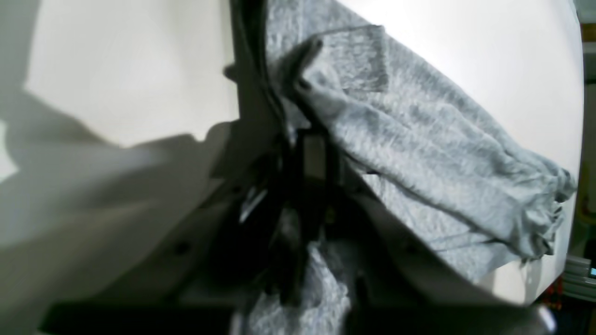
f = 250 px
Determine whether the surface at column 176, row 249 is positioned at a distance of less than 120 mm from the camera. Yes
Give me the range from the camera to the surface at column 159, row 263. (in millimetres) 57 mm
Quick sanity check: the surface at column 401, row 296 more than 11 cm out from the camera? No
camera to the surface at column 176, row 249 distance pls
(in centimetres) 6.1 cm
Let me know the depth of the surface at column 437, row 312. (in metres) 0.042 m
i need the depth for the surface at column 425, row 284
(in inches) 2.1 in
